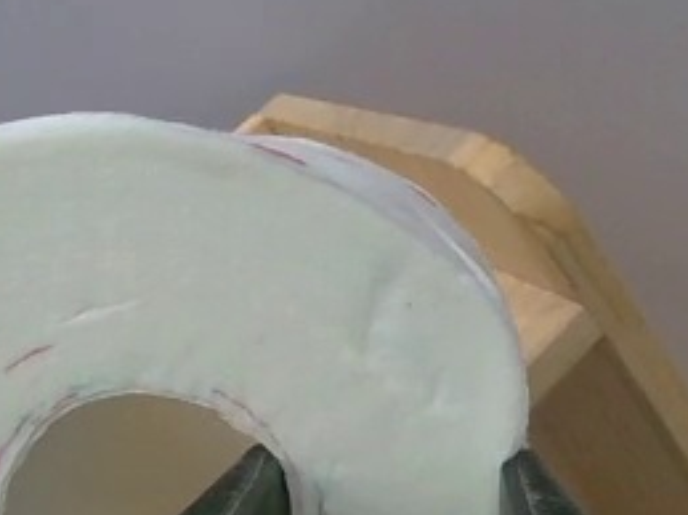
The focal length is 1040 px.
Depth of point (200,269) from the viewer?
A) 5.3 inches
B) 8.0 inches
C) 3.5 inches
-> A
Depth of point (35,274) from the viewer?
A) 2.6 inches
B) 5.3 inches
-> B
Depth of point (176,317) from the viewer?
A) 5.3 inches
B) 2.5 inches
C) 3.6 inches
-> A
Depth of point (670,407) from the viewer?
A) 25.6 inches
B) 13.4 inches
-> B
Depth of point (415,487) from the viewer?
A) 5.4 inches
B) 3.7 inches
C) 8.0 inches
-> A
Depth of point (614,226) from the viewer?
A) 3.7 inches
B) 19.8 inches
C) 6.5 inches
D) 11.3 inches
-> B
